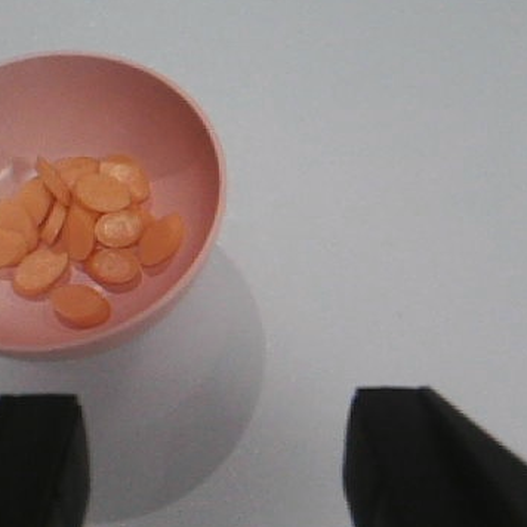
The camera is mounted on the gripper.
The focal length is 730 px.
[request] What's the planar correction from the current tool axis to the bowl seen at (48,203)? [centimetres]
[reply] To center the bowl seen at (48,203) on the tool axis, the gripper moves 7.2 centimeters to the left and 2.6 centimeters down.
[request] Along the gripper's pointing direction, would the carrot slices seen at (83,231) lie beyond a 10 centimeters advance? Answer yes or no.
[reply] yes
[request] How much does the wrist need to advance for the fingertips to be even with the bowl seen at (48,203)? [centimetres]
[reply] I'd say 21.4 centimeters.
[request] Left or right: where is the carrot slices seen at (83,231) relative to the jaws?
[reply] It's left for the carrot slices seen at (83,231).
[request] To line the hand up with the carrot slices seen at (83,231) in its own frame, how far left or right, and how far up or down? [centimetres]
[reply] The gripper should go 5.4 centimeters to the left and 3.3 centimeters down.
